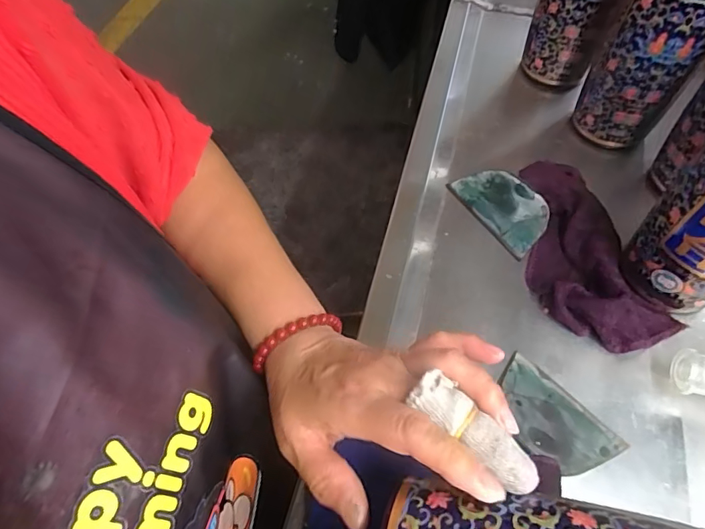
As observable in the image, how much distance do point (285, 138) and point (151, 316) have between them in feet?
3.907

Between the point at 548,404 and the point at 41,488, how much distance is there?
30.2 centimetres

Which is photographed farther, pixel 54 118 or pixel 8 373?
pixel 54 118

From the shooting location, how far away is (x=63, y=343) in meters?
0.186

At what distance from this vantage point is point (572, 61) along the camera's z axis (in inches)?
19.57

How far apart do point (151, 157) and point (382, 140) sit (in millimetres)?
1094

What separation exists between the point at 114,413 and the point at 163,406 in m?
0.025

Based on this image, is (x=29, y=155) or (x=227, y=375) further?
(x=227, y=375)

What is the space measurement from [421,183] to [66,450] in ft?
1.945

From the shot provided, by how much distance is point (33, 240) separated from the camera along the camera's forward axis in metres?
0.186

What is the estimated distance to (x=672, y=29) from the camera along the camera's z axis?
376 millimetres

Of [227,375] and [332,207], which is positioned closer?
[227,375]

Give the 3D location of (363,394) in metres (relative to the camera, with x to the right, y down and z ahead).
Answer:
(0.006, 0.066, 0.242)

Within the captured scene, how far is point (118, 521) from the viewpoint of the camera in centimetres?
20.3

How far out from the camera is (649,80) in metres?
0.411

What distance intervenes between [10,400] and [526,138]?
0.490 meters

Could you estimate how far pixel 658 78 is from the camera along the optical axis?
407 mm

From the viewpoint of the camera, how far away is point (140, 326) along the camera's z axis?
0.722 feet

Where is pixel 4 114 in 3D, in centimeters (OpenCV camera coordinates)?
(-14.1, -6.1, 19.2)

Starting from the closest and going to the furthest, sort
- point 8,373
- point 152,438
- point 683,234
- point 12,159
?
point 8,373
point 12,159
point 152,438
point 683,234

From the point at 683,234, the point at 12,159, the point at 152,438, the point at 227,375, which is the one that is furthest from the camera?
the point at 683,234

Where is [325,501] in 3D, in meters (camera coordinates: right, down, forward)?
(-0.014, 0.120, 0.240)

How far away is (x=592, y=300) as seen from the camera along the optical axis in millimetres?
365
